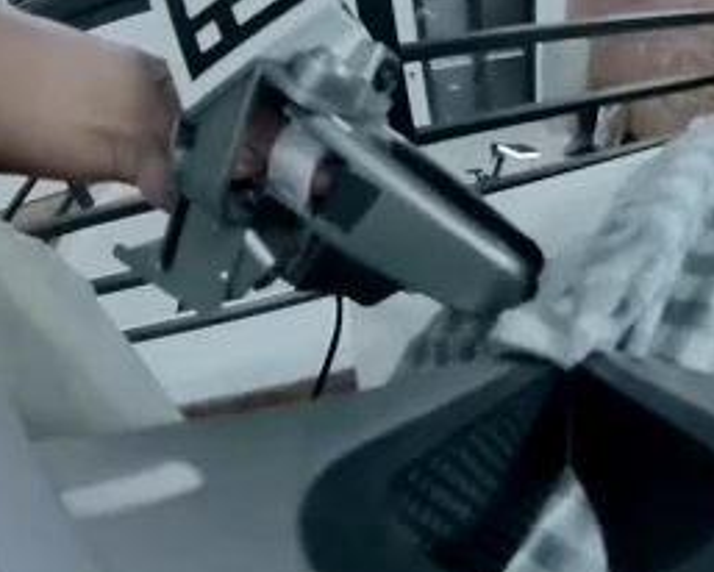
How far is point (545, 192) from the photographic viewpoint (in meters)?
0.37

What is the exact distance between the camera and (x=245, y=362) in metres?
1.18

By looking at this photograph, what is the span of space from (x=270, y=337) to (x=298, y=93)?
3.435ft

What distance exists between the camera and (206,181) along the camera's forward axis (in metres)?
0.17

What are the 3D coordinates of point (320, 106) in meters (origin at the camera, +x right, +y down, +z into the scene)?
(-0.018, -0.067, 0.163)

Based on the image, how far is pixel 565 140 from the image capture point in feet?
17.59

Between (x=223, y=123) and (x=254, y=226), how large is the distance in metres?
0.05

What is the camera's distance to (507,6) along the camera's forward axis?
5.17 m

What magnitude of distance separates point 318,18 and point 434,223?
0.09m

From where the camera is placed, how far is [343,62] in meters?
0.18

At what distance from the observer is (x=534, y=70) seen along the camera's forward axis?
5.70 meters

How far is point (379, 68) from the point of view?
7.62 inches

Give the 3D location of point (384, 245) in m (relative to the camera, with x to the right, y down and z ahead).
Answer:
(0.010, -0.014, 0.158)

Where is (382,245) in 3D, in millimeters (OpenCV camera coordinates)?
(9, -14, 158)

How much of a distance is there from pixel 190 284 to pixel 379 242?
9.5 centimetres

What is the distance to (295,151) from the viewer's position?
0.16 meters
